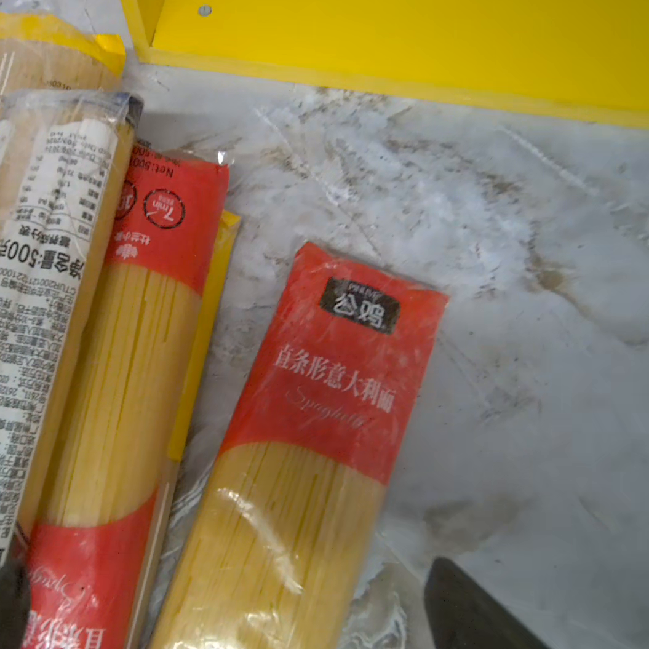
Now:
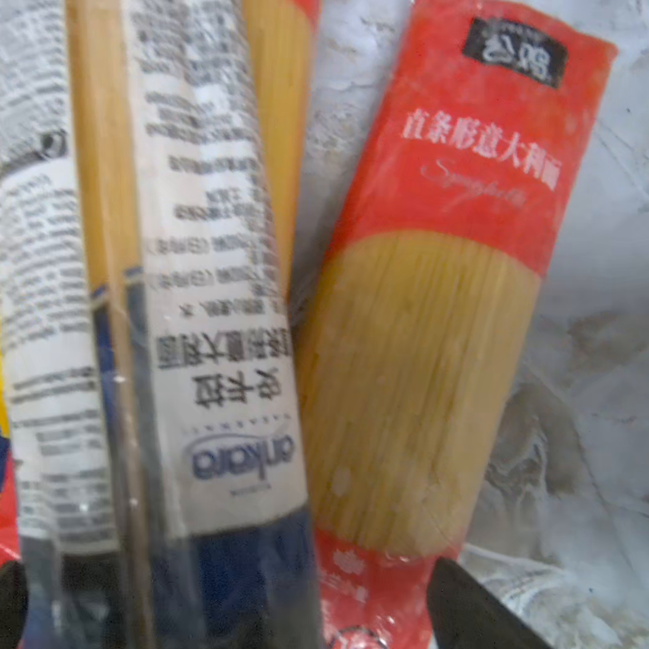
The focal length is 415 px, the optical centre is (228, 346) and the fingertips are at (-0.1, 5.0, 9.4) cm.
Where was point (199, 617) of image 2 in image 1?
out of view
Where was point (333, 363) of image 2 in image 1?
[213, 549]
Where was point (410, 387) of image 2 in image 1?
[270, 576]
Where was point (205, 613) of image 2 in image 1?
out of view
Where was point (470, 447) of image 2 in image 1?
[317, 631]
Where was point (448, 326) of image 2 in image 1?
[301, 524]
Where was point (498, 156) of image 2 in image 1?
[342, 387]
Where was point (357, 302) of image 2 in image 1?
[233, 499]
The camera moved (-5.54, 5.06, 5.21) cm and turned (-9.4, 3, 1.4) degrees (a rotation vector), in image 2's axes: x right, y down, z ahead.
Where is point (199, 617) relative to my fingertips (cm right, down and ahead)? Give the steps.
Match in image 1: out of view, so can't triangulate
Depth ~ 8.7 cm
Right of the camera ~ -0.6 cm
Down from the camera ~ 5.3 cm
From the fingertips = (right, down, depth) - fingertips = (-0.6, 5.3, 8.7) - (-0.1, 5.0, 9.4) = (-0.5, 0.3, -0.7) cm
Would closing now pinch that exact spot? yes
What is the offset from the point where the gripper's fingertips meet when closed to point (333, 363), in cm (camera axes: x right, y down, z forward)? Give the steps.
Match in image 1: (213, 549)
Lens distortion: small
With the camera's turn undone = (213, 549) rotated by (9.4, -3, -1.4) degrees = (197, 471)
Parallax in x = 197 - 333 = -136 px
Pixels from centre = 197 - 228 = -31 px
Depth = (focal length * move right - pixels from centre * move ahead) / parallax = (415 * (-5.54) - (-31) * 5.21) / (-136) = (-2299.1 - (-161.51)) / (-136) = -2137.59 / (-136) = 15.7 cm
Right of the camera = (x - centre x) * depth / focal length = (333 - 228) * 15.7 / 415 = 4.0 cm
Down from the camera = (y - centre y) * depth / focal length = (363 - 346) * 15.7 / 415 = 0.6 cm
From the fingertips = (right, down, depth) - fingertips = (4.0, 0.6, 15.7) - (-0.1, 5.0, 9.4) = (4.1, -4.4, 6.3) cm
Would closing now pinch that exact spot? no
